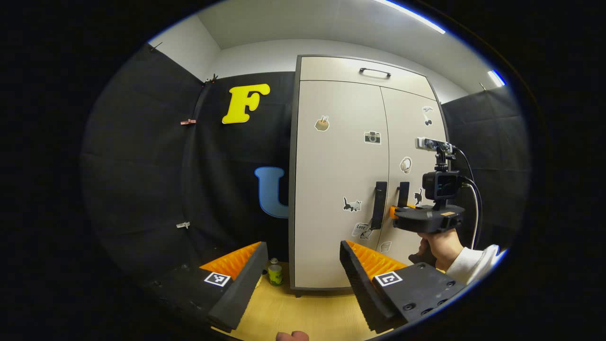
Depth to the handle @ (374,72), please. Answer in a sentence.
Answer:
Looking through the camera, the handle @ (374,72) is about 14.4 inches away.
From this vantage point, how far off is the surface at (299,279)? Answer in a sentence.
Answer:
The surface at (299,279) appears at a camera distance of 16.2 inches.
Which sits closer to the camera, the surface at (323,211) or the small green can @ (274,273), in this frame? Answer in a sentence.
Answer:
Between the surface at (323,211) and the small green can @ (274,273), the one closer to the camera is the surface at (323,211).
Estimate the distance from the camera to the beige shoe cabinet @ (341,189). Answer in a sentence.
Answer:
The depth at the beige shoe cabinet @ (341,189) is 15.3 inches.
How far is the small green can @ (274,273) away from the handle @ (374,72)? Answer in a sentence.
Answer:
The vector from the small green can @ (274,273) to the handle @ (374,72) has a length of 39.7 inches.
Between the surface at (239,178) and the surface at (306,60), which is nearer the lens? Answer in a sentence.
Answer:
Out of the surface at (306,60) and the surface at (239,178), closest to the camera is the surface at (306,60).
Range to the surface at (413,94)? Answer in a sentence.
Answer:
Seen from the camera, the surface at (413,94) lies at a depth of 13.7 inches.
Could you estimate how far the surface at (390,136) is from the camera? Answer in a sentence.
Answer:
The range from the camera to the surface at (390,136) is 14.5 inches.
